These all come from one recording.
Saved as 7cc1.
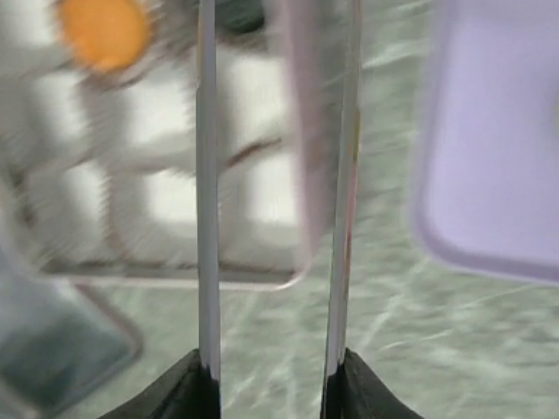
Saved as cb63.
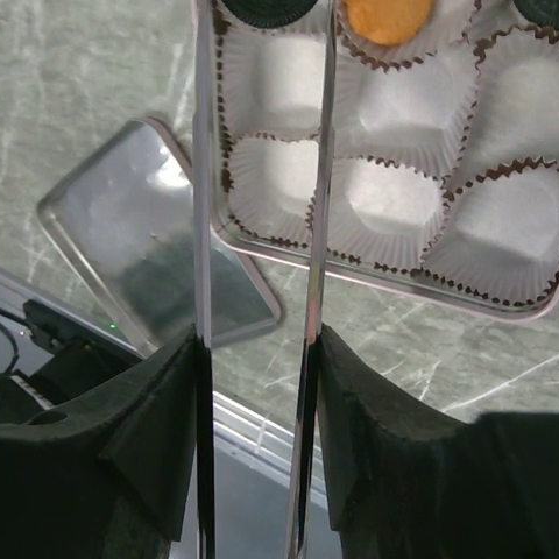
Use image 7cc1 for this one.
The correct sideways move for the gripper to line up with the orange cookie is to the left.
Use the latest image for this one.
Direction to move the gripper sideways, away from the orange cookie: left.
